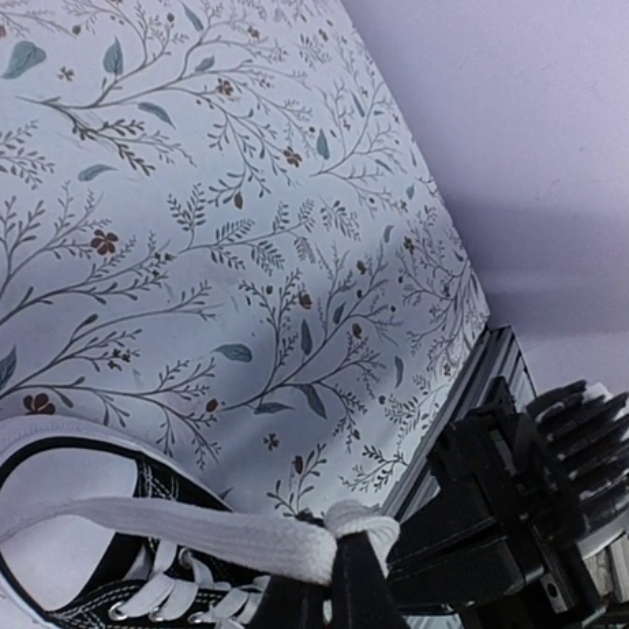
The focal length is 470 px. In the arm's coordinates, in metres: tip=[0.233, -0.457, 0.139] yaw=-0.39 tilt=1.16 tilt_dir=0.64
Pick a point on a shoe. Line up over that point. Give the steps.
Shoe: at (82, 489)
Where the gripper would land: (94, 502)
Offset right in the image ≈ -0.020 m
Offset up in the image ≈ 0.005 m
Image right, in the arm's axes = (cos(yaw), sin(yaw)) = (cos(-0.39), sin(-0.39)) = (0.925, -0.380)
Image up, in the arm's axes = (-sin(yaw), cos(yaw)) = (0.380, 0.925)
Move = offset right × image right + offset up × image up = -0.020 × (0.925, -0.380) + 0.005 × (0.380, 0.925) = (-0.017, 0.012) m
Goal = tip + move = (0.233, -0.457) + (-0.017, 0.012) = (0.216, -0.445) m
Distance to move = √((-0.017)² + 0.012²) = 0.021 m
Lined up before the move (within 0.02 m)? 0.021 ≥ 0.02, so no
